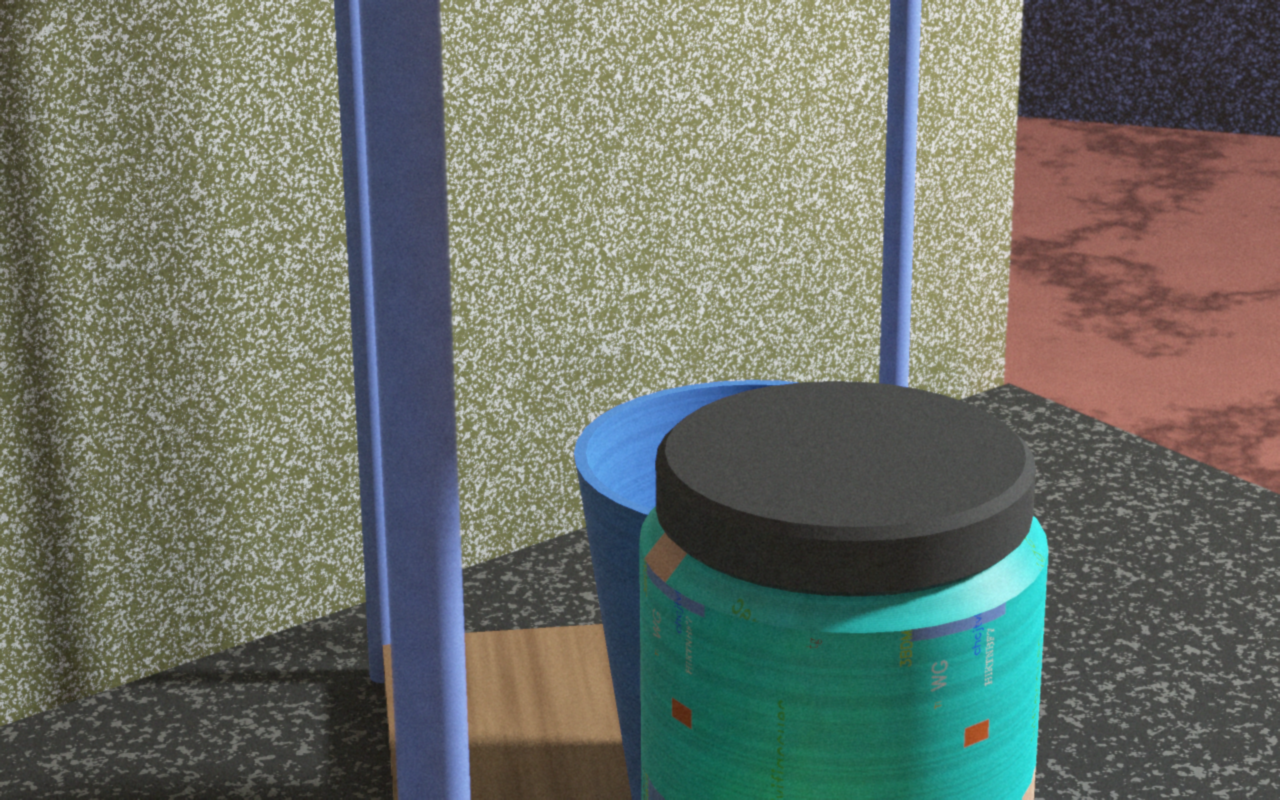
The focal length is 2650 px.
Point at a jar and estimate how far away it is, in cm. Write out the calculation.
Pixel: (841, 600)
Edges: (640, 590), (1045, 590)
Size in the image = 1045 − 640 = 405 px
Real size ≈ 8.2 cm
Distance = focal length × real size / size in the image = 2650 × 8.2 / 405 = 53.7 cm
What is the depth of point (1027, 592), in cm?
52.7
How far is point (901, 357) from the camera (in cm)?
76.1
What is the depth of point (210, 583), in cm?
80.7
